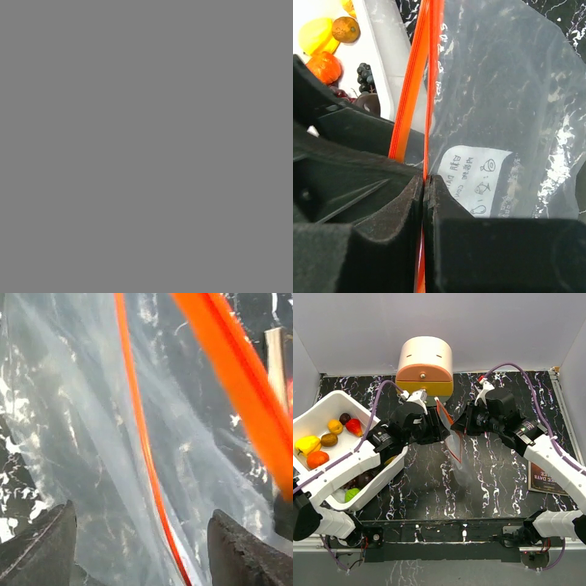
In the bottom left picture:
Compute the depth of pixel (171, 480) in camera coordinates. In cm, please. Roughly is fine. About 42 cm.
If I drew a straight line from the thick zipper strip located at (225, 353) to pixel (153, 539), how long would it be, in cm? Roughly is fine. I'd say 31 cm.
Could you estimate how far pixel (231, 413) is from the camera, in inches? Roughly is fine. It's about 18 in away.
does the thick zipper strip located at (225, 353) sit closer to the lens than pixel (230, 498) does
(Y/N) Y
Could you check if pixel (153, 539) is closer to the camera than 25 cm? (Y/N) N
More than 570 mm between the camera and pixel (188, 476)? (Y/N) N
